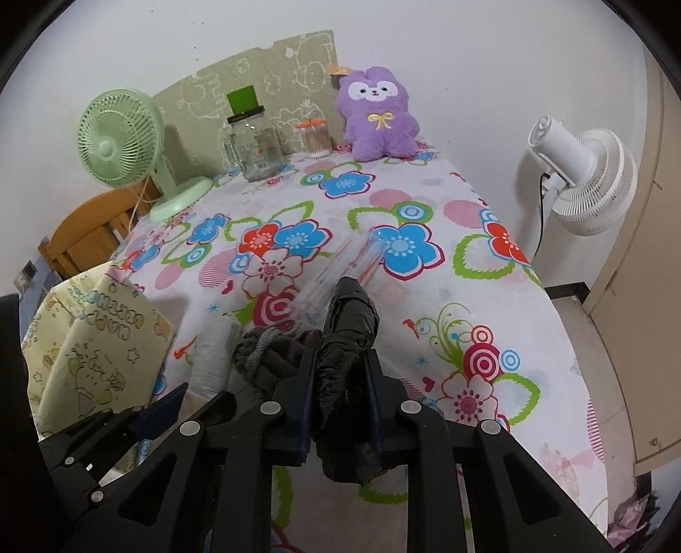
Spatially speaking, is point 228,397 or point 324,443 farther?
point 228,397

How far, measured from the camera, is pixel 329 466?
0.092 metres

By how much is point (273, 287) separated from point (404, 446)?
7.91 inches

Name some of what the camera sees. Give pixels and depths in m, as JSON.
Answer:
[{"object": "dark grey pouch", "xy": [273, 353], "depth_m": 0.150}, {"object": "rolled black plastic bag", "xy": [349, 332], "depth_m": 0.115}]

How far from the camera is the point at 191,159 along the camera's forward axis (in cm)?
54.1

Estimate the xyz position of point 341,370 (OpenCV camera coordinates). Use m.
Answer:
(0.001, 0.031, 0.101)

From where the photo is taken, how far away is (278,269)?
259 millimetres

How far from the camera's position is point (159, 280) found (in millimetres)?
298

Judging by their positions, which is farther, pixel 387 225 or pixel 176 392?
pixel 387 225

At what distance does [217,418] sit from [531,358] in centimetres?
20.7

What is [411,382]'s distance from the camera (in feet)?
0.516

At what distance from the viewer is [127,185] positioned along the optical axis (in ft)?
1.218

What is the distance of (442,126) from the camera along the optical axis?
48.7 centimetres

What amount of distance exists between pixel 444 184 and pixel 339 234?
178 millimetres

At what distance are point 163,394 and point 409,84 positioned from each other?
2.179 feet

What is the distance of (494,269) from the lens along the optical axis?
0.206m

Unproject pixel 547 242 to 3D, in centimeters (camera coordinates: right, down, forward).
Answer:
(75.5, -17.8, 71.6)

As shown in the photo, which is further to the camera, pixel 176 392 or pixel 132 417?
pixel 176 392
